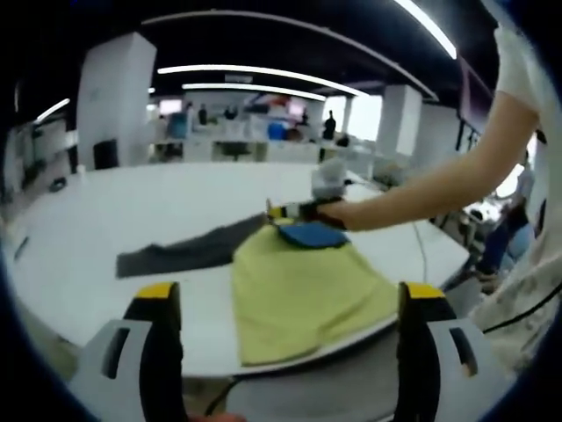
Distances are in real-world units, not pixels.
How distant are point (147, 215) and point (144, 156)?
2848 millimetres

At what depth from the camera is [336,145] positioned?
3066 millimetres

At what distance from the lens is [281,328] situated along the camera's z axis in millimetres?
270

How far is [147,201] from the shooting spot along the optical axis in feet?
1.911

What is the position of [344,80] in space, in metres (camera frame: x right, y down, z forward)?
(1.781, -3.933, 4.724)

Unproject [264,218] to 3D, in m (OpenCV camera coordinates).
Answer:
(-0.072, 0.040, 0.578)

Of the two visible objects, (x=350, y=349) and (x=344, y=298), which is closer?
(x=350, y=349)

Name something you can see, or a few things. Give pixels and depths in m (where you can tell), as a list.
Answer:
- yellow-green shirt (299,294): 0.347 m
- white table (105,220)
- blue sleeve (313,235): 0.543 m

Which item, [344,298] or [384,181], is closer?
[344,298]

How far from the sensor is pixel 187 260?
37.7 centimetres

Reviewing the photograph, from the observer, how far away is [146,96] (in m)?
2.114

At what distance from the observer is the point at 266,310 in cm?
30.0

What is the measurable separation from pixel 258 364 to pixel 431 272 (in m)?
0.526

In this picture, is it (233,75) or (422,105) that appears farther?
(233,75)

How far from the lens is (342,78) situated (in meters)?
4.636

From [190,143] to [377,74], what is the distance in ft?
15.072

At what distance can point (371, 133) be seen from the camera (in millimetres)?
5653

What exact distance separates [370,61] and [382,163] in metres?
2.397
